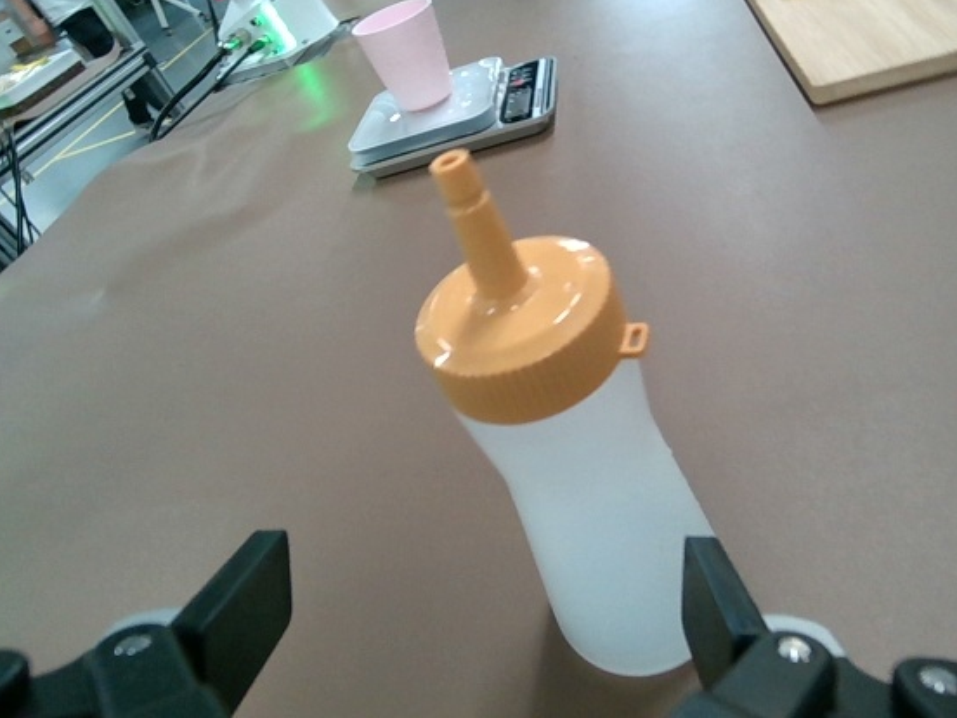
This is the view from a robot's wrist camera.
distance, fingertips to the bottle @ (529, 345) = 5.2 centimetres
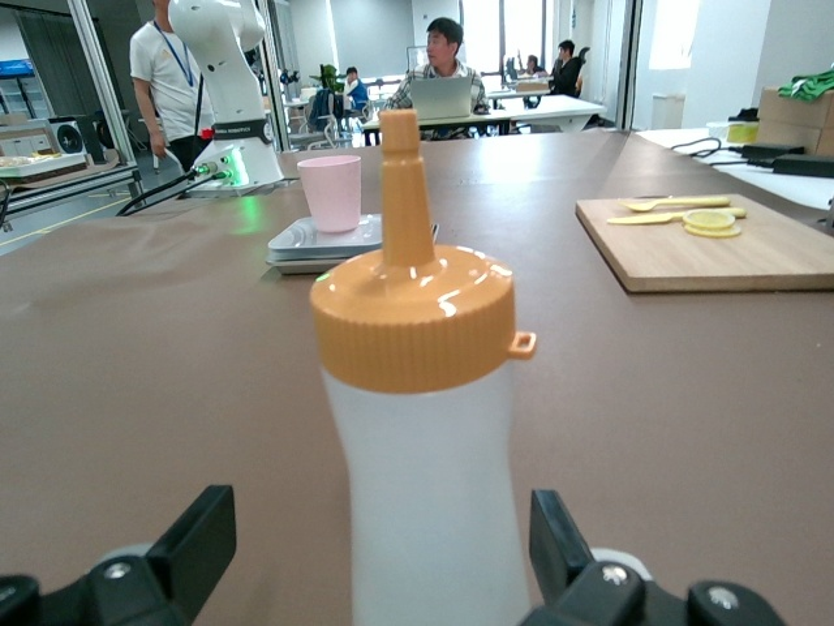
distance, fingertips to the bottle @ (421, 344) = 7.7 centimetres
